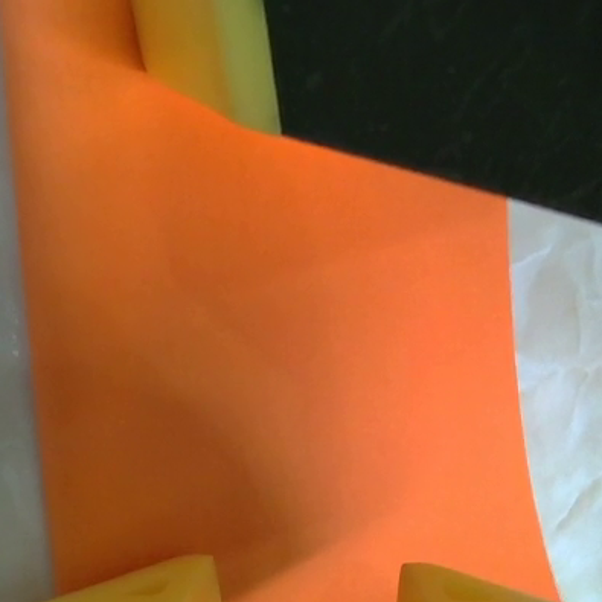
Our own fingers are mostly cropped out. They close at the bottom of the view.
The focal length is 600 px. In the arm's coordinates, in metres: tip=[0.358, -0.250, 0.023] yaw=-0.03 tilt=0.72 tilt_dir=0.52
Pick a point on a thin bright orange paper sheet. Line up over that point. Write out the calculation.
Thin bright orange paper sheet: pixel (272, 339)
Going straight down, the gripper lands at: (273, 569)
Error right in the image ≈ -0.001 m
Error up in the image ≈ 0.039 m
Image right, in the arm's axes = (cos(yaw), sin(yaw)) = (cos(-0.03), sin(-0.03)) = (1.000, -0.030)
Image up, in the arm's axes = (-sin(yaw), cos(yaw)) = (0.030, 1.000)
Move = error right * image right + error up * image up = -0.001 * (1.000, -0.030) + 0.039 * (0.030, 1.000) = (0.000, 0.039) m
Target = tip + move = (0.358, -0.250) + (0.000, 0.039) = (0.358, -0.211) m
Length of the move = sqrt(0.000^2 + 0.039^2) = 0.039 m
Lined up before moving (within 0.02 m)? 0.039 >= 0.02, so no
